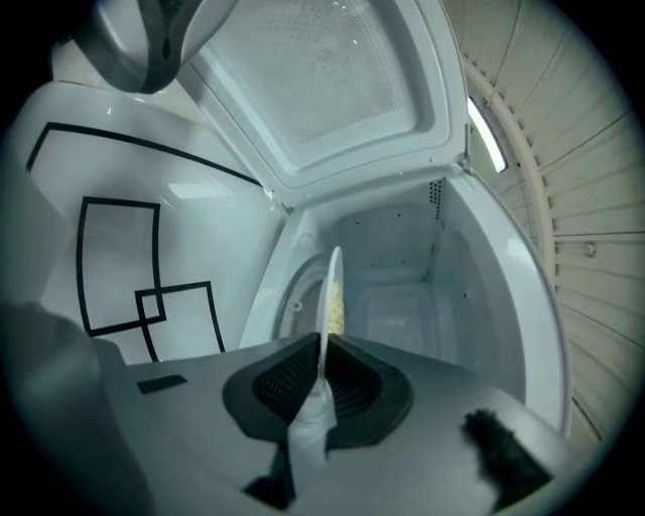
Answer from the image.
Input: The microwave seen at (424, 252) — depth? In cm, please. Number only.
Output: 24.2
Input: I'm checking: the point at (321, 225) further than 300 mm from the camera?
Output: no
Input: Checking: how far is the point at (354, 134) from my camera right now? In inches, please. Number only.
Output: 5.2
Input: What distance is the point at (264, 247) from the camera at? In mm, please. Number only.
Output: 186
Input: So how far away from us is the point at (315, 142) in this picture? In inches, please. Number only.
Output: 5.7
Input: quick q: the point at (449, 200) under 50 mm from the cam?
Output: no
